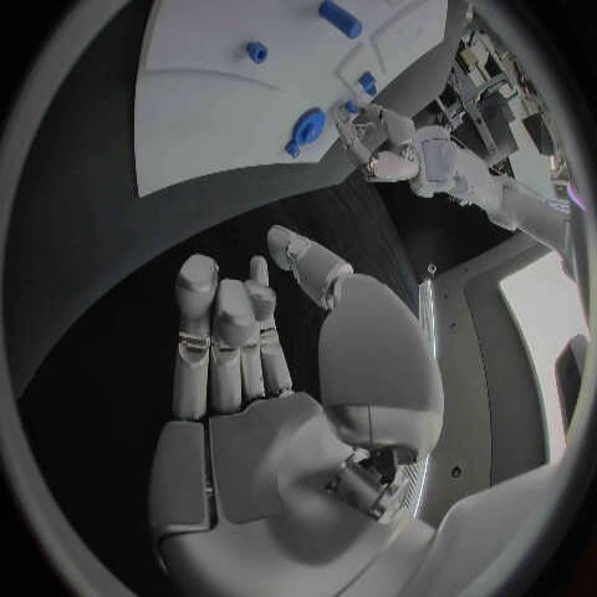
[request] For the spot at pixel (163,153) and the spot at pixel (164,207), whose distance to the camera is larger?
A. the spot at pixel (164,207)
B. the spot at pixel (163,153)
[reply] A
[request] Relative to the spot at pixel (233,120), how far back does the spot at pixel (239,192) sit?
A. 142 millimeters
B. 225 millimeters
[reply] A
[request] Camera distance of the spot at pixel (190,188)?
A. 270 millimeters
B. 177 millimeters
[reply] B
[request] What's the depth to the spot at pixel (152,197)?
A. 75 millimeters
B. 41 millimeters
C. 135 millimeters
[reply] C
